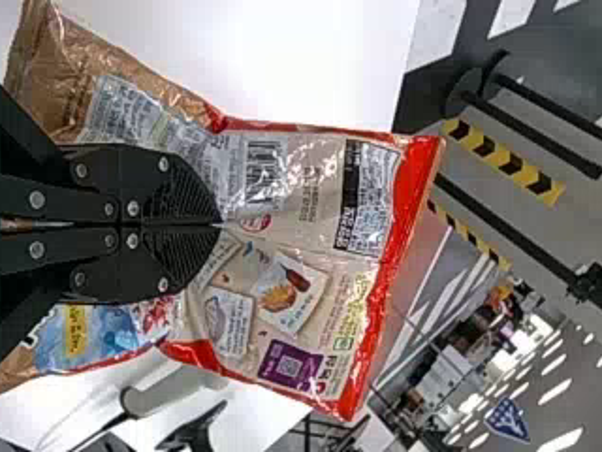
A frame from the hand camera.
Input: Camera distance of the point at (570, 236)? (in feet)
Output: ~6.8 ft
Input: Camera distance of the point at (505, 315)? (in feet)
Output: ~33.1 ft
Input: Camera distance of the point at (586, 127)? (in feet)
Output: ~7.0 ft
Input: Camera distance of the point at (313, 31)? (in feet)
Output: ~1.3 ft
